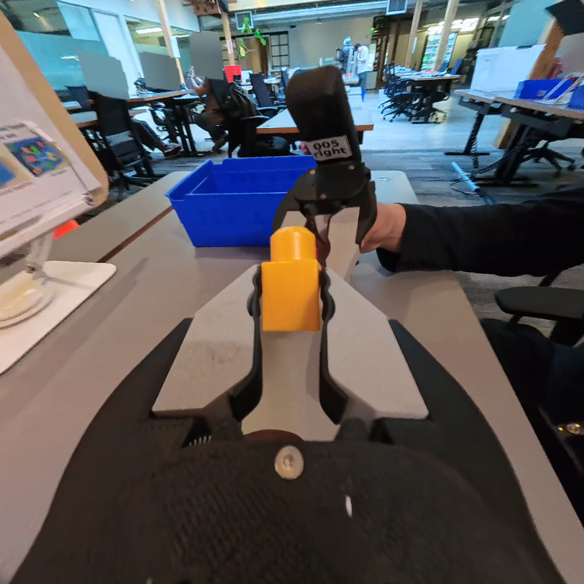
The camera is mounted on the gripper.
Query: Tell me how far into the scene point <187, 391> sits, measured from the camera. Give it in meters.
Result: 0.068 meters from the camera.
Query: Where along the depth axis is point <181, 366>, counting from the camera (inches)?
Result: That's 2.9 inches.
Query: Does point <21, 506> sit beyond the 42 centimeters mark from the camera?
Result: No.
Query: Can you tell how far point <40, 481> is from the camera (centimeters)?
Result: Its depth is about 19.7 centimeters.
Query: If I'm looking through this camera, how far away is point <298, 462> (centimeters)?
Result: It's 5.1 centimeters away.
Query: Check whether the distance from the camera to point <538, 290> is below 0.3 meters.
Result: No.
